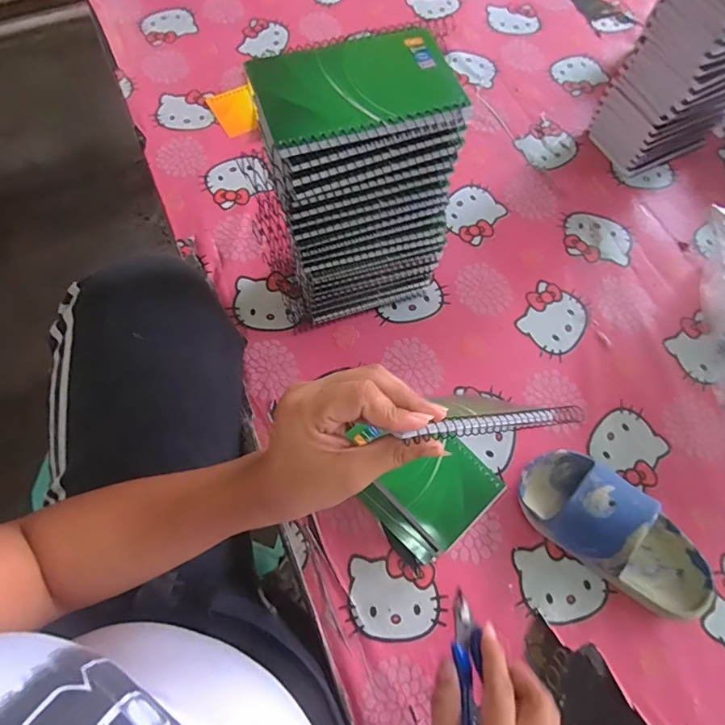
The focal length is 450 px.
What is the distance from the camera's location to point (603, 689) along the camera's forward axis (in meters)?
0.380

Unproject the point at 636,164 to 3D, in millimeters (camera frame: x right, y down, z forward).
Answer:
(349, -252, 577)

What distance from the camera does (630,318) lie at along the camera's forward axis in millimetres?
514

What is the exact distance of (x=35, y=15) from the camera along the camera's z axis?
4.011 feet

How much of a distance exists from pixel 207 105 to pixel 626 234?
0.570 m

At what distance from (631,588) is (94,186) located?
192.9 cm

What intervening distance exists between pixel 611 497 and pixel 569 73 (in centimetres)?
60.9

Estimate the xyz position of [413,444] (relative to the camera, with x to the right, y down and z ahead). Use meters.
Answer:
(0.029, 0.047, 0.258)

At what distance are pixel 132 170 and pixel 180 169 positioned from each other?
1.334 meters

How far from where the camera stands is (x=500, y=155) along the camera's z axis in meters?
0.601

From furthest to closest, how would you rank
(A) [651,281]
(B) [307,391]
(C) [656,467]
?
(A) [651,281]
(C) [656,467]
(B) [307,391]

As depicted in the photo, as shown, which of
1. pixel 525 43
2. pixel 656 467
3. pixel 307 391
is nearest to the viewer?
pixel 307 391

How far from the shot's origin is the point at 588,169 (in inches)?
23.34

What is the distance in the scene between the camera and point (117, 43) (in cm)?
65.8

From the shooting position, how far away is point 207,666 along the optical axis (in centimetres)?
29.3

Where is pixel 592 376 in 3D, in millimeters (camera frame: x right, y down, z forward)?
(247, 15, 486)

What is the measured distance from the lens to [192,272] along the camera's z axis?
0.394 meters

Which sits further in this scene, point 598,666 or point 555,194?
point 555,194

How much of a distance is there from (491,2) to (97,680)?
36.83 inches

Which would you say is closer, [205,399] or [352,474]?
[352,474]

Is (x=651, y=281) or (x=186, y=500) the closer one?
(x=186, y=500)

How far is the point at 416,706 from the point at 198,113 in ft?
2.332

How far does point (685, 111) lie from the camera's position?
509mm
